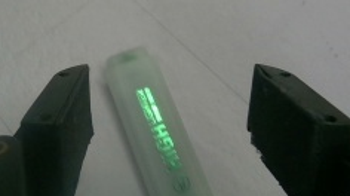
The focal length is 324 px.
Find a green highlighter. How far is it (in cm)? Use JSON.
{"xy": [162, 144], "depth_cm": 14.1}
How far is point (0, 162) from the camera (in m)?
0.062
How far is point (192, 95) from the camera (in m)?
0.162
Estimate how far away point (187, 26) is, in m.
0.177
